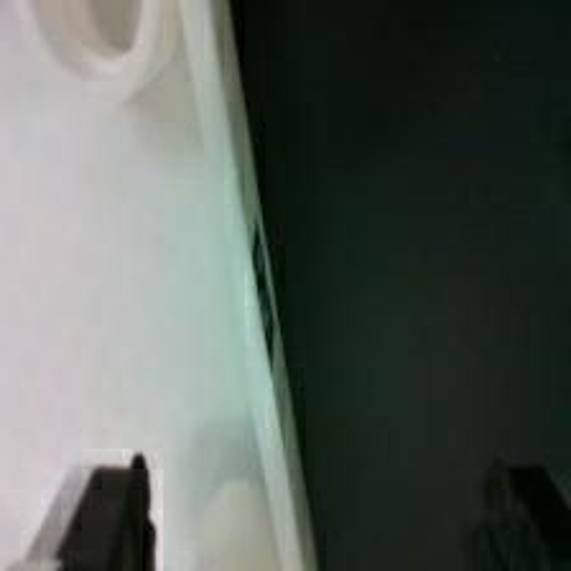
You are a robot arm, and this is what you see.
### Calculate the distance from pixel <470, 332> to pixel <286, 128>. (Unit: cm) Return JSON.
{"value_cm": 7.5}

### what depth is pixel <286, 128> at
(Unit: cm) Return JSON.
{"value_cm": 12.5}

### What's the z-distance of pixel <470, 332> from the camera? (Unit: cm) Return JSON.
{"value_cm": 14.1}

